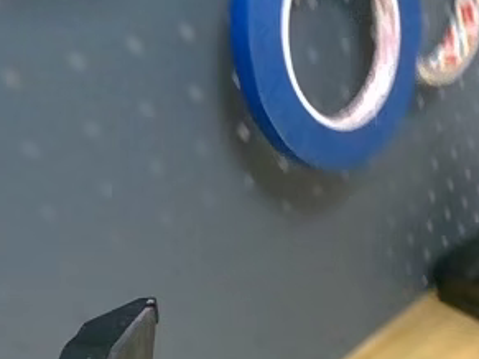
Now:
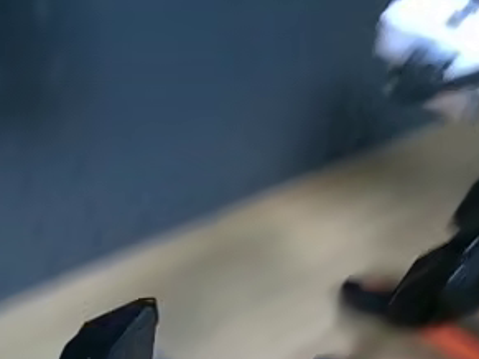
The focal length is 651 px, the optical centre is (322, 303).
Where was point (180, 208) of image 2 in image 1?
out of view
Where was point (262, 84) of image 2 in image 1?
out of view
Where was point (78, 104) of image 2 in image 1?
out of view
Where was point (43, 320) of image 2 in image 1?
out of view
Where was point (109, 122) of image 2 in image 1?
out of view
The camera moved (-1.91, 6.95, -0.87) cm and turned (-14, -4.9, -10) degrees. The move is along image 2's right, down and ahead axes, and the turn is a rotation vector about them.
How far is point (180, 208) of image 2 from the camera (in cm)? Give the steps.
Match in image 1: out of view, so can't triangulate
Depth by eye ≈ 35.6 cm
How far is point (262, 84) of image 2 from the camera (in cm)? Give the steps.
Match in image 1: out of view, so can't triangulate
Depth by eye ≈ 33.7 cm
